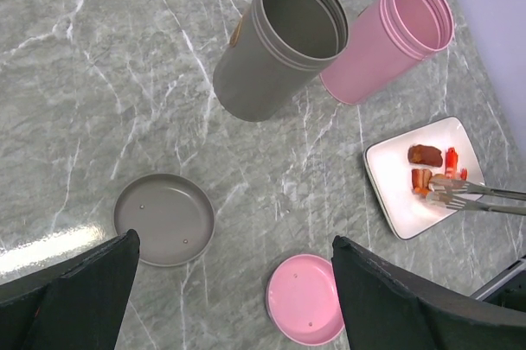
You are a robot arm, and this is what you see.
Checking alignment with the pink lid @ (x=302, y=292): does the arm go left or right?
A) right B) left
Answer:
A) right
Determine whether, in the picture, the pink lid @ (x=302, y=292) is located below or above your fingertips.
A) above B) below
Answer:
B) below
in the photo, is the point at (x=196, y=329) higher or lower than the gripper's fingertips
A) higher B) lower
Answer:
B) lower
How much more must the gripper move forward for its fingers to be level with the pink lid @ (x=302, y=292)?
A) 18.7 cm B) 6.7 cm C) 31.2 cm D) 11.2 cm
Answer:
D) 11.2 cm
